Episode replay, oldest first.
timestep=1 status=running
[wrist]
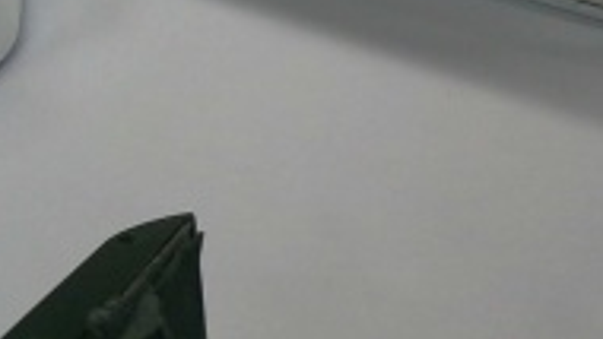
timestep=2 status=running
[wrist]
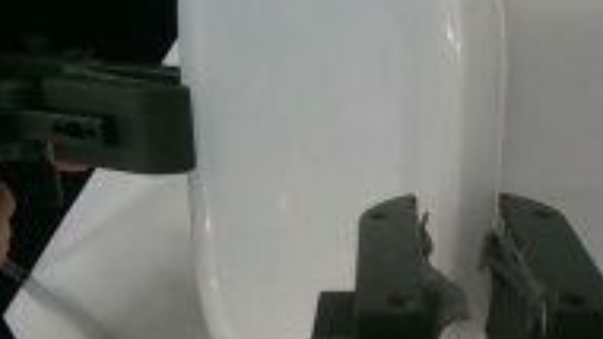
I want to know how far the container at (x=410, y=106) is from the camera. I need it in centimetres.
around 10.8cm
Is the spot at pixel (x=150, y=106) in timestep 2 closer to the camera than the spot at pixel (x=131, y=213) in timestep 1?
yes
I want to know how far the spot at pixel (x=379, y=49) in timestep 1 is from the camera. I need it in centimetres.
around 24.9cm
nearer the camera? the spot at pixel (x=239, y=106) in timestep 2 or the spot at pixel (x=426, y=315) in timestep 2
the spot at pixel (x=426, y=315) in timestep 2
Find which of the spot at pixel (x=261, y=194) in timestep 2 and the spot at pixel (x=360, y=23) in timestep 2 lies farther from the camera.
the spot at pixel (x=261, y=194) in timestep 2
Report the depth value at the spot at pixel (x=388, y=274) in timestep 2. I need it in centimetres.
around 8.1cm
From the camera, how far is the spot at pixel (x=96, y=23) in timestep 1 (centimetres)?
around 30.0cm
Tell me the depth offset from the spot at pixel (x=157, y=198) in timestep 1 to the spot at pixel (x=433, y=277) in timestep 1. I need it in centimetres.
around -4.4cm
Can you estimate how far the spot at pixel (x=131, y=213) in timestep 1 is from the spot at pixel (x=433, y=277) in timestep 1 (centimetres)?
around 10.2cm
